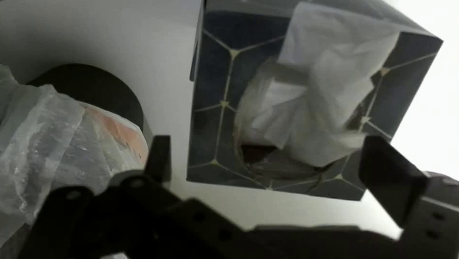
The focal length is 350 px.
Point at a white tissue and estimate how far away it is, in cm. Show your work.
Location: (298, 105)
Endpoints: (285, 151), (360, 14)
Span in pixels = √((360 - 285)² + (151 - 14)²) = 156 px
Physical span ≈ 7.9 cm
Depth = focal length × physical span / span in pixels = 350 × 7.9 / 156 = 17.7 cm
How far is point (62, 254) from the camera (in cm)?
8.4
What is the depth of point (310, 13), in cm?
15.4
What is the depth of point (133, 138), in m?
0.41
